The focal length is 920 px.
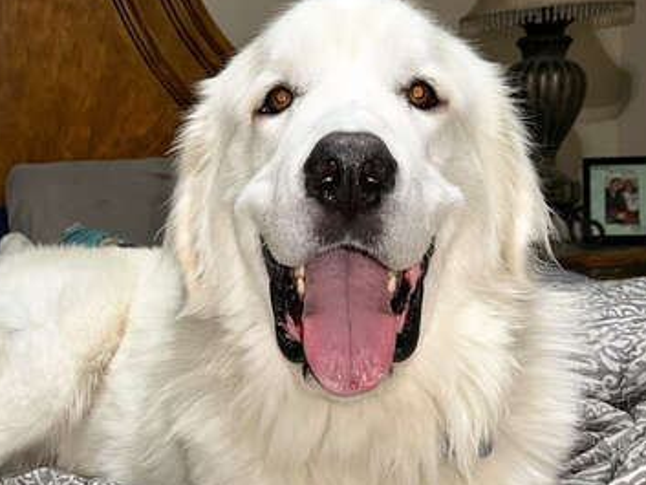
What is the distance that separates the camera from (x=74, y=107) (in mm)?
3697

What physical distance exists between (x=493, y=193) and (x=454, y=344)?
260 mm

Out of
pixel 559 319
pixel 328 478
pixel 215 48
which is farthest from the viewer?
pixel 215 48

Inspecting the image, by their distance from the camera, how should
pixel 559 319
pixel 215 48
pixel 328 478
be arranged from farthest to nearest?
pixel 215 48
pixel 559 319
pixel 328 478

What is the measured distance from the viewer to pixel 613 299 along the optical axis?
2.00 m

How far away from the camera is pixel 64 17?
3.68 metres

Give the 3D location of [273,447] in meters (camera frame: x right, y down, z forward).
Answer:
(-0.07, 0.29, 1.30)

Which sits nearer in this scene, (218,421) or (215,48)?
(218,421)

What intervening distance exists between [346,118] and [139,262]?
0.91m

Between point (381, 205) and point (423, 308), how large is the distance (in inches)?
8.4

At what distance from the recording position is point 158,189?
125 inches

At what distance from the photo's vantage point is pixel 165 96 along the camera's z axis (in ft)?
12.7

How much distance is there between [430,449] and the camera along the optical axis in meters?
1.31

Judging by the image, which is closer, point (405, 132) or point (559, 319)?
point (405, 132)

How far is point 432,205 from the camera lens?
1254 millimetres

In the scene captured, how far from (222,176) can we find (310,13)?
10.9 inches

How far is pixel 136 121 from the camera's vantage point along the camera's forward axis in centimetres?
381

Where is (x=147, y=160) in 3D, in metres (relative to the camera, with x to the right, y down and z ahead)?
(-0.64, -0.29, 3.32)

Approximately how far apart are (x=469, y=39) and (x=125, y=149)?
6.01ft

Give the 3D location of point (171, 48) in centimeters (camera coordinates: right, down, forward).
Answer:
(-63, -80, 386)

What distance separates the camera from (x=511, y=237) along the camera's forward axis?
1468 millimetres

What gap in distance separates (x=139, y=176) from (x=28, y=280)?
1.40m

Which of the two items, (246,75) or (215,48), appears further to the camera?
(215,48)
